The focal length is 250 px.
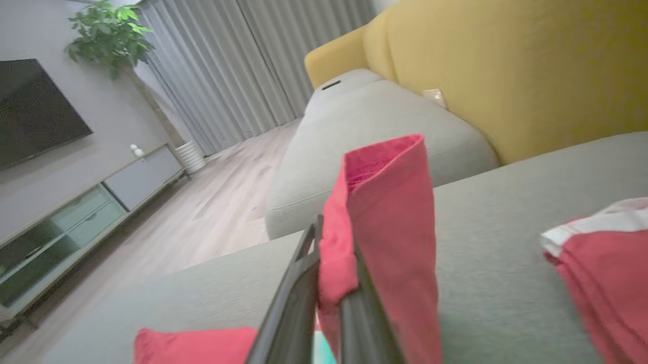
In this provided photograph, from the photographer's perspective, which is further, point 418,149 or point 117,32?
point 117,32

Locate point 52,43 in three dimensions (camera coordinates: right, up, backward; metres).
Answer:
(-2.610, 1.523, -2.209)

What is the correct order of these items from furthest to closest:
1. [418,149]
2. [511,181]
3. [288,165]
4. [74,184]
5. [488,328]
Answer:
[74,184]
[288,165]
[511,181]
[488,328]
[418,149]

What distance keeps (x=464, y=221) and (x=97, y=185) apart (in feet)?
8.52

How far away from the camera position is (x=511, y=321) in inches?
6.82

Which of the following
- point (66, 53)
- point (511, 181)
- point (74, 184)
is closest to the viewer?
point (511, 181)

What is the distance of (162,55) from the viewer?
3.35 meters

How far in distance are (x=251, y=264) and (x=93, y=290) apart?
1.79 meters

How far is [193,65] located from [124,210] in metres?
2.36

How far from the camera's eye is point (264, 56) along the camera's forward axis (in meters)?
3.33

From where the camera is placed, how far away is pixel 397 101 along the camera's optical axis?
2.779ft

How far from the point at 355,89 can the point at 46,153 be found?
250.9cm

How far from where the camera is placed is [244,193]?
184.1cm

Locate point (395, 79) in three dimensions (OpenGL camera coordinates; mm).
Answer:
(412, 709, -1431)

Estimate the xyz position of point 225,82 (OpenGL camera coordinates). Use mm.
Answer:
(-1401, 1705, -3510)

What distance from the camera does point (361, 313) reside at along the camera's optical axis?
0.198 feet

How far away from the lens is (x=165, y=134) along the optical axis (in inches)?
127.15

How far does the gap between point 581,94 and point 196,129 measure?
4362mm

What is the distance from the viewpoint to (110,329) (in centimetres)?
38.5

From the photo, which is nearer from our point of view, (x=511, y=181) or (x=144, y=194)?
(x=511, y=181)

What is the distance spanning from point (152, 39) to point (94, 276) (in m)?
3.23

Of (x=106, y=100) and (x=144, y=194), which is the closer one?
(x=144, y=194)

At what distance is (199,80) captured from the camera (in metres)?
3.51
